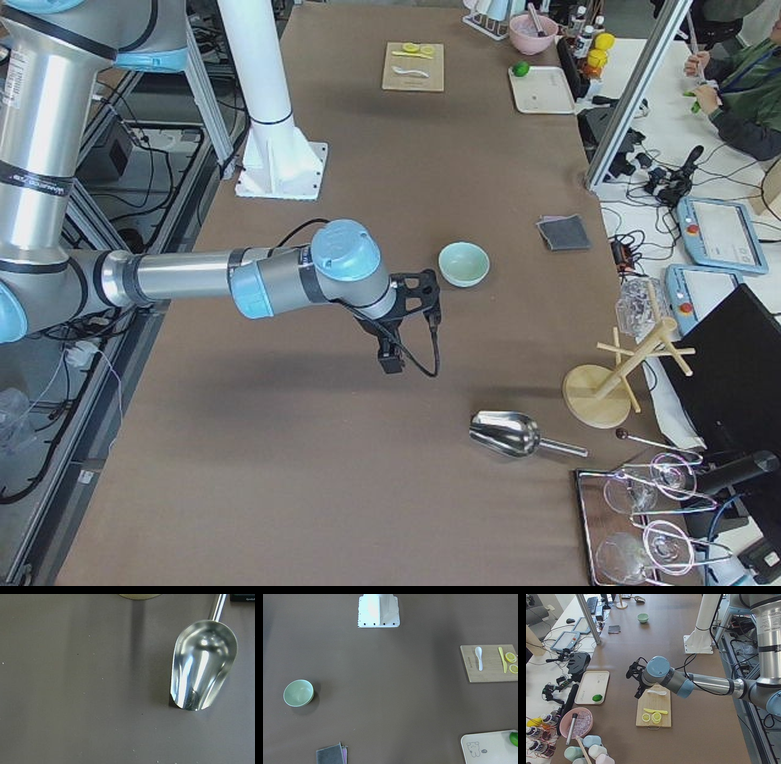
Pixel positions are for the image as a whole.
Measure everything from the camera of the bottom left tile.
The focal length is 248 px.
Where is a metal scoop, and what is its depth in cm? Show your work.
Pixel: (200, 670)
Opposite edges: (176, 641), (236, 651)
Size in pixels = √((236 − 176)² + (651 − 641)²) = 61 px
Real size ≈ 9.7 cm
Depth = focal length × real size ÷ size in pixels = 248 × 9.7 ÷ 61 = 39.4 cm
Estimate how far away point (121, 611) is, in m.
0.48
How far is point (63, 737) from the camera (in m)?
0.44
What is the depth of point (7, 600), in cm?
52.1
